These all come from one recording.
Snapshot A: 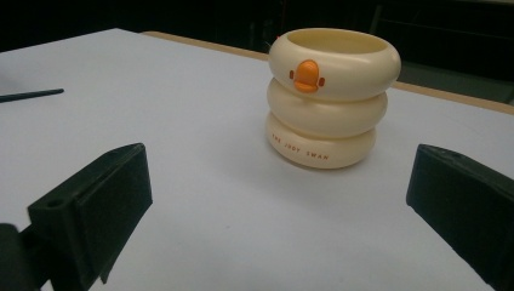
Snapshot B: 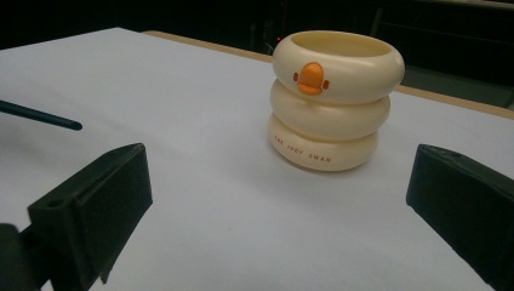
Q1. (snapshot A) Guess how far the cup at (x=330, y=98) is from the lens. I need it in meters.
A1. The cup at (x=330, y=98) sits about 0.187 meters away.

